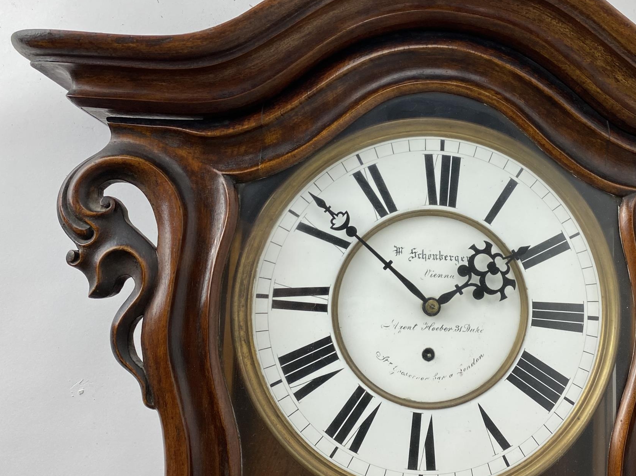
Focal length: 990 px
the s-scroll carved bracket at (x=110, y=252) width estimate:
4.1 cm
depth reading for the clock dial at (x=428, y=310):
50.2 cm
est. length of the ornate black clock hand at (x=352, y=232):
8.9 cm
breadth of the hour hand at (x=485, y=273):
3.2 cm
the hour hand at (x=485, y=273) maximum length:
5.5 cm
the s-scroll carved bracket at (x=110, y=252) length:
12.4 cm
